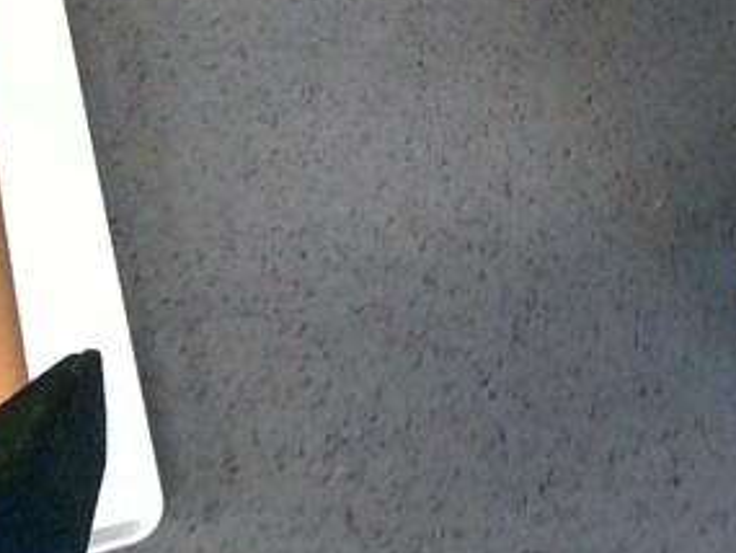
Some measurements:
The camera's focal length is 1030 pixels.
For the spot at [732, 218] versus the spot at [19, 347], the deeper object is the spot at [732, 218].
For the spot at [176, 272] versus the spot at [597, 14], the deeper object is the spot at [597, 14].
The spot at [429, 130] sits 38.9 cm from the camera.
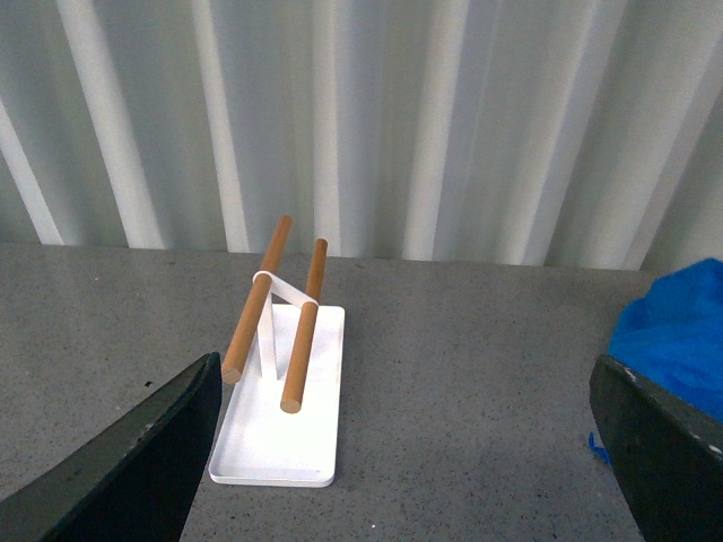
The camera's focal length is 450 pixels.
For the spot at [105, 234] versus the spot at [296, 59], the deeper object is the spot at [105, 234].
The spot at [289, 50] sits 56.7 cm from the camera.
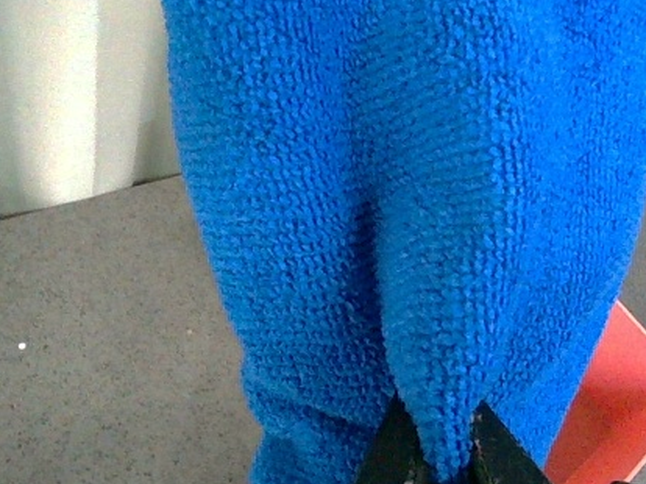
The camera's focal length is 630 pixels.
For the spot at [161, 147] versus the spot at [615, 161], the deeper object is the spot at [161, 147].
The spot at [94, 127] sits 49.8 cm from the camera.
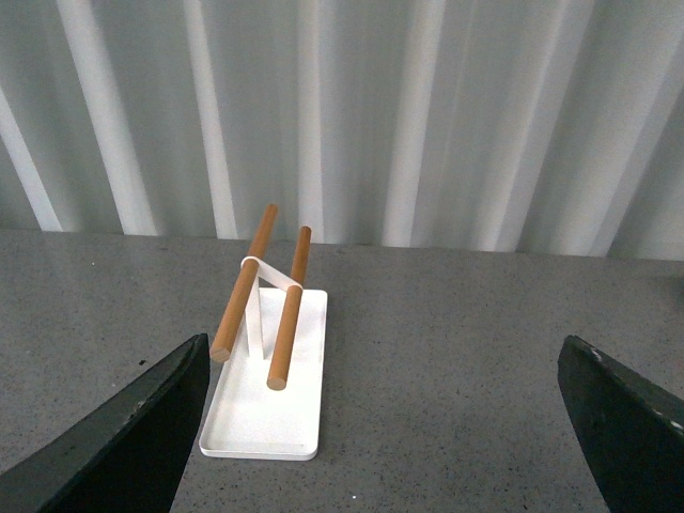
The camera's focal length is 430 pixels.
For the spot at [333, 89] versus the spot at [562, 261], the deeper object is the spot at [562, 261].
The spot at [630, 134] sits 59.2 cm from the camera.
